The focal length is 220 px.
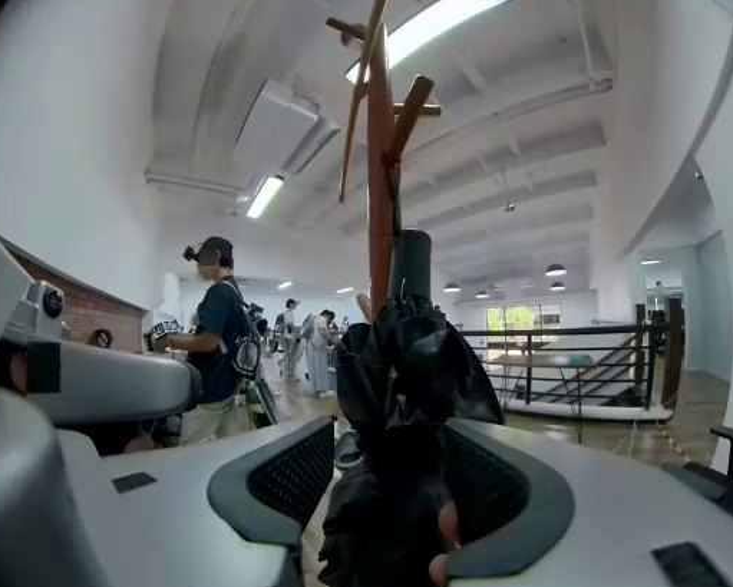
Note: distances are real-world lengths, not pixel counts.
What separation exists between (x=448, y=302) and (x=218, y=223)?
203.95 inches

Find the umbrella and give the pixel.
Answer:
[405,368]

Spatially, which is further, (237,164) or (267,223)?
(267,223)

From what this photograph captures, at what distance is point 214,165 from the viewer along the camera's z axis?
2.158 m

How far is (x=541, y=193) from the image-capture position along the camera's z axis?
2.796 metres

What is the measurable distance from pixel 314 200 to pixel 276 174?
148.2 centimetres

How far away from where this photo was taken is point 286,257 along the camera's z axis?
13.897 feet

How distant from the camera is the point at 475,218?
3901 millimetres

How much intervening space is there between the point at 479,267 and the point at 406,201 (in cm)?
275.1

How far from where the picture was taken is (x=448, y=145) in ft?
7.412

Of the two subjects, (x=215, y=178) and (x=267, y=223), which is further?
(x=267, y=223)

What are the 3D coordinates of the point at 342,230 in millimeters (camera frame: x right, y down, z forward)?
(-523, -1328, 4514)

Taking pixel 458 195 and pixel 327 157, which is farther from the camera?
pixel 458 195

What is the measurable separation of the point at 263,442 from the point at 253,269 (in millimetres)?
4447

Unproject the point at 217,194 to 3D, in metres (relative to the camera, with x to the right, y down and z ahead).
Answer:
(-2.093, -1.387, 2.643)

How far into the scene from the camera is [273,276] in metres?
4.107

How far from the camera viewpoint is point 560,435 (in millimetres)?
1402

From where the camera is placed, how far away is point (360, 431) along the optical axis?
10.1 centimetres
